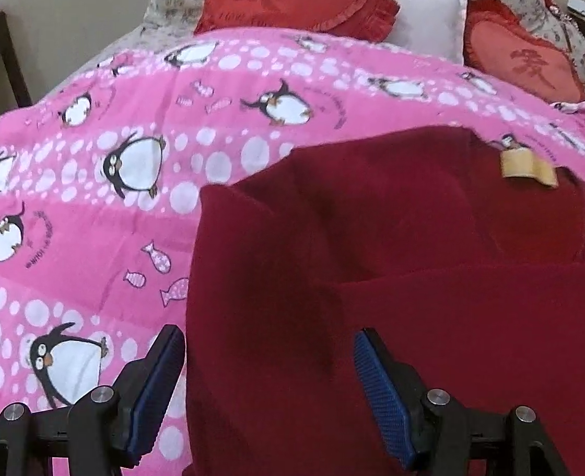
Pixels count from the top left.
Please report the distance between the lens and pixel (55, 179). Give it in cm. Number only.
Answer: 19.9
Give the depth of the pink penguin blanket at (89, 207) relative to the camera. Give it in cm. Number only.
Answer: 18.8
What's the range from the camera to pixel (453, 150)? Give it in cm. Number only.
Answer: 17.9
Depth ordering question: the white pillow at (428, 13) in front of the tan neck label at (527, 168) relative to the camera? Reply YES or NO.
Answer: NO
Report the depth value at pixel (444, 33). Give it in cm. Number only.
Answer: 54.6
Less than 40cm from the camera: is that where pixel (211, 12) is? Reply YES or NO.
Answer: NO
camera-to-pixel (505, 53) minus camera-to-pixel (442, 189)? Give it in cm. Number only.
Answer: 38.2
